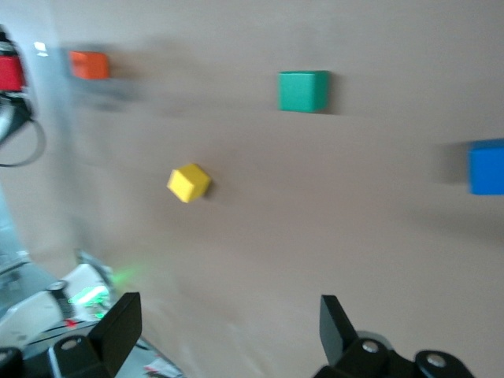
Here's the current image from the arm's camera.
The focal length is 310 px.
The gap between the jaw tips and the blue block near [485, 153] is about 29.3 centimetres.
